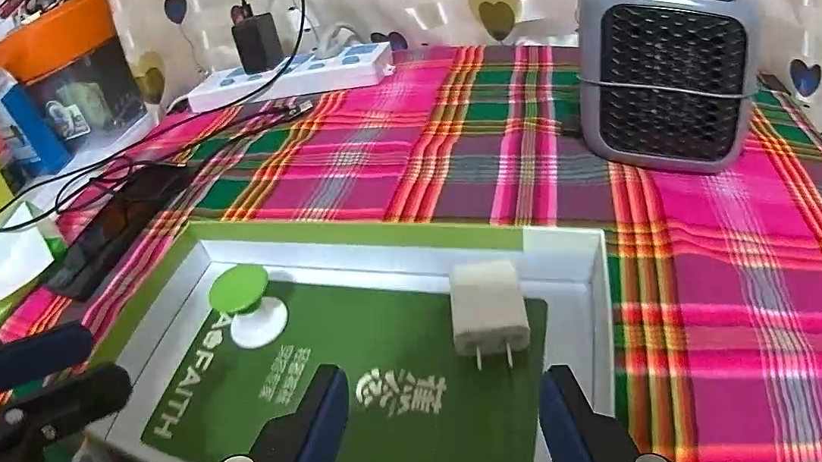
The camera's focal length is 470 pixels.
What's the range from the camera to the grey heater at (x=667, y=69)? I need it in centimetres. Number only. 23.9
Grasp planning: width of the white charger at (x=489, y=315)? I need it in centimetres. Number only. 3.3
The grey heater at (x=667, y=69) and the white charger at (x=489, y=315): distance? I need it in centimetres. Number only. 18.4
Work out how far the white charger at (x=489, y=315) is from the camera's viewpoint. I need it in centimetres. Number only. 19.8
